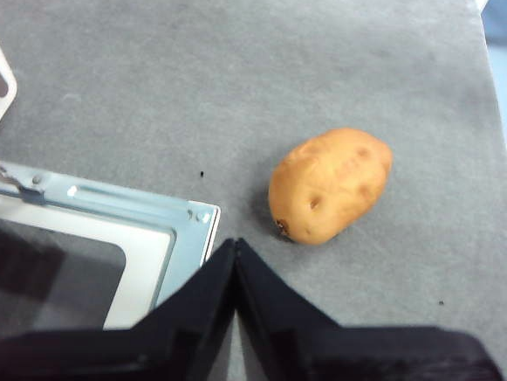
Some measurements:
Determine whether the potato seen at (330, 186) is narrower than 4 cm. nope
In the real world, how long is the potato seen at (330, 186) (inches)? approximately 3.5 in
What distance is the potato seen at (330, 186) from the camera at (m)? approximately 0.240 m
